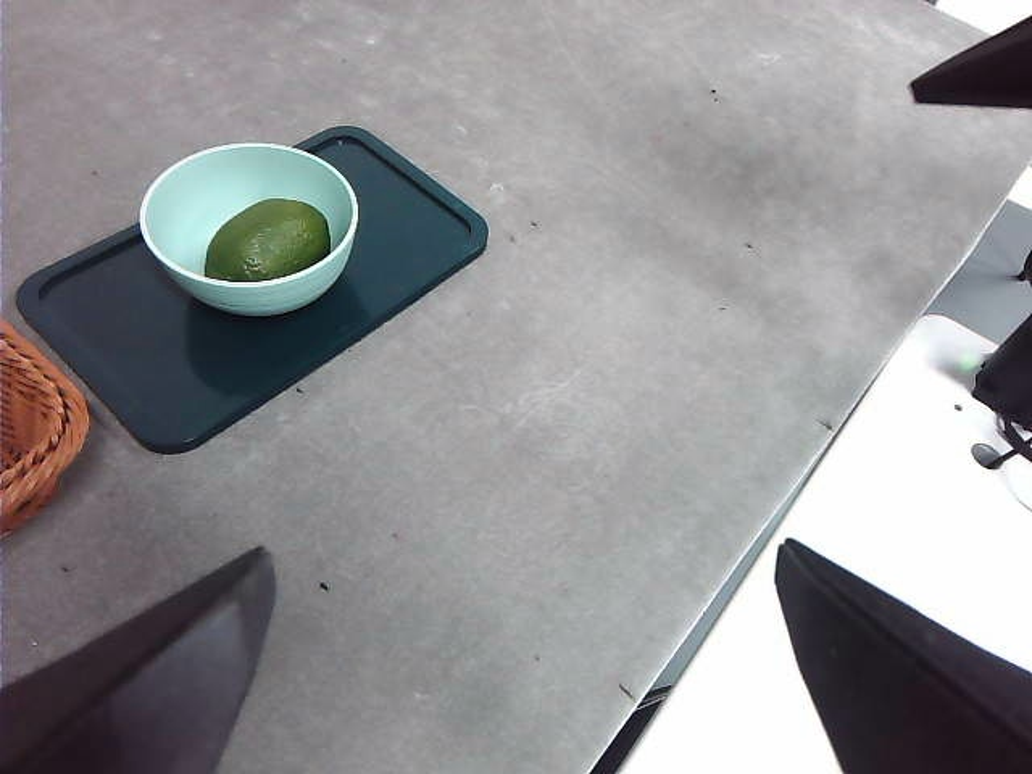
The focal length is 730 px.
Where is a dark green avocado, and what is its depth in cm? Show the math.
Pixel: (270, 239)
Edge pixels: (212, 240), (329, 240)
Apparent size = 329 - 212 = 117 px
True size ≈ 6.7 cm
Depth = focal length × true size / apparent size = 730 × 6.7 / 117 = 41.8 cm
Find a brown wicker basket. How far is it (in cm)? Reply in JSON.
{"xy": [33, 429], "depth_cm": 36.8}
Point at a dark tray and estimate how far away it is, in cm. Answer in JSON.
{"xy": [171, 365], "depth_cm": 43.3}
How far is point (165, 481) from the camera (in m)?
0.396
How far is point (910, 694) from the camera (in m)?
0.085
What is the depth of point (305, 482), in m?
0.405
